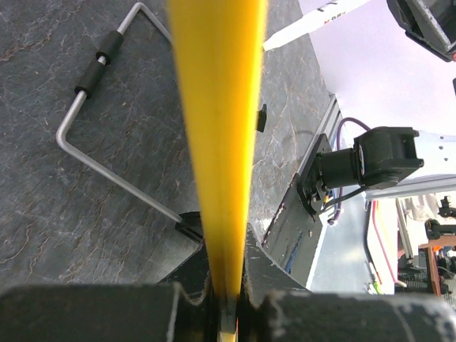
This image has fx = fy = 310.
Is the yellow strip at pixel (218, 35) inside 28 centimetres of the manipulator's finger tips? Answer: Yes
